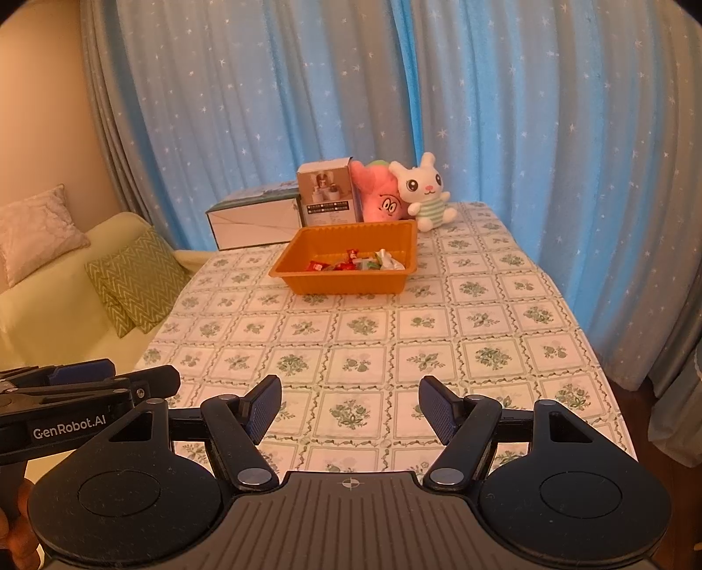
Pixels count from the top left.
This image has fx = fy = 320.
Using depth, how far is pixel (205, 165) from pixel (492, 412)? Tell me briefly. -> 147.1cm or so.
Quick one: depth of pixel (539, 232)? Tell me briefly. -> Roughly 96.4cm.
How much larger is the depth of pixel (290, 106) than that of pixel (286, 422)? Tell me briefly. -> Something like 58.6cm.
